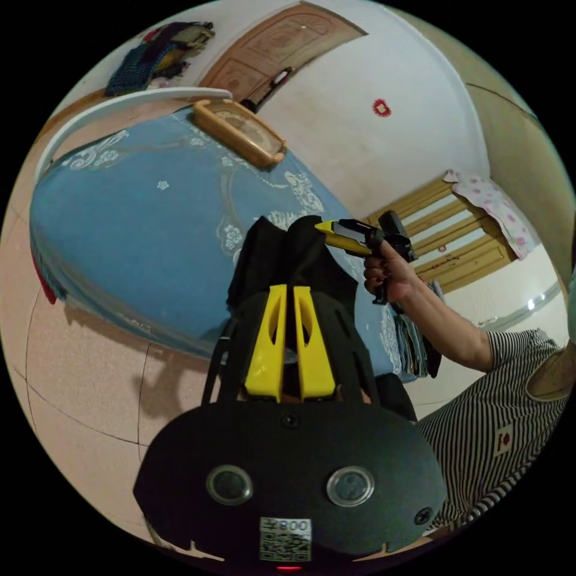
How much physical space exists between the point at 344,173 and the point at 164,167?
2712mm

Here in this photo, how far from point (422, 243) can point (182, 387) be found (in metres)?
2.951

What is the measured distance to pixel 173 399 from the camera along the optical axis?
1.826ft

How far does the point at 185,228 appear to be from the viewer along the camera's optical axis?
10.32 inches

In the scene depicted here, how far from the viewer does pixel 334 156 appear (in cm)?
191.6

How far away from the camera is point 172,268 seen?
0.230 meters

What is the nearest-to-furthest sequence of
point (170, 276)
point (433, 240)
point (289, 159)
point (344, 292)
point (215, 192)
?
1. point (170, 276)
2. point (215, 192)
3. point (344, 292)
4. point (289, 159)
5. point (433, 240)

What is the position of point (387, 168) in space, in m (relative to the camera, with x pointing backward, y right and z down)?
(-1.909, 1.484, -1.929)

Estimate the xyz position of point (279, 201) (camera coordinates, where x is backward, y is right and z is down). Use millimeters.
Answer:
(-521, -42, -312)

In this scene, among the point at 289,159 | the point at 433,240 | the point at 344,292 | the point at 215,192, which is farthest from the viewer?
the point at 433,240

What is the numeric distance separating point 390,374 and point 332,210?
0.947 metres

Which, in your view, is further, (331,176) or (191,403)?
(331,176)

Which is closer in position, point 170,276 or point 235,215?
point 170,276

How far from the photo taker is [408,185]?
2072 millimetres

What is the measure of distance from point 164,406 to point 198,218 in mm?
787

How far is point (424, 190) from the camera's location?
78.15 inches

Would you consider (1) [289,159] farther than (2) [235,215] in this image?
Yes

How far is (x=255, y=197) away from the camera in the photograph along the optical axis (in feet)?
1.439

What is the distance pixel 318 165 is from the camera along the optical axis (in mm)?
2084

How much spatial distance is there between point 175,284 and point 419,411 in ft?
8.067

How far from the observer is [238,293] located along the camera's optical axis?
28.8 centimetres

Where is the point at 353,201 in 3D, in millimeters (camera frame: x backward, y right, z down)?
(-2637, 1109, -1638)

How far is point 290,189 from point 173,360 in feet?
2.993
